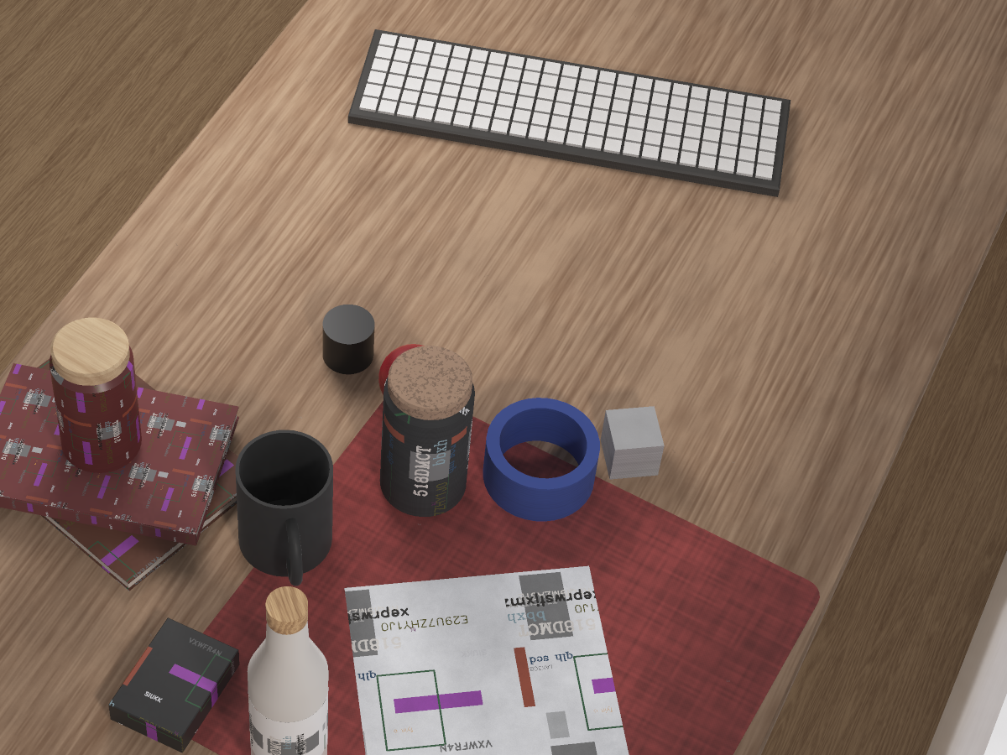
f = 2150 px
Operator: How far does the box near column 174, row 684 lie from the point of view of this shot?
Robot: Somewhere near 5.6 ft.
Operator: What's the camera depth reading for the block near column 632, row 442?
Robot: Around 6.2 ft.
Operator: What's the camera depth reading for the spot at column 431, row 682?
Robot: Around 5.8 ft.
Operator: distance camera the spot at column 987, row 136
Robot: About 7.2 ft.
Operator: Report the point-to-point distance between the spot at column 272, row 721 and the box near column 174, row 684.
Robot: Roughly 0.5 ft in a straight line.
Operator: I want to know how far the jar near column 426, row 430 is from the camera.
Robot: I'd estimate 5.8 ft.
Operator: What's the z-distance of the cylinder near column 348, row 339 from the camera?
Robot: Looks like 6.3 ft.
